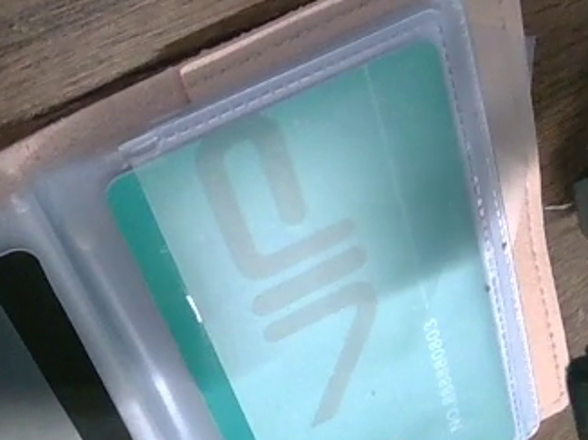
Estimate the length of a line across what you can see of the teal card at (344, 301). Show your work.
Actual span ≈ 5.4 cm
Edges: (192, 374), (478, 239)
Span in the image = √((478 − 192)² + (374 − 239)²) = 316 px
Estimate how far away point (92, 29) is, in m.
0.099
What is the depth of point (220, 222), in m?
0.104
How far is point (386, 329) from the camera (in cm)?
12.3
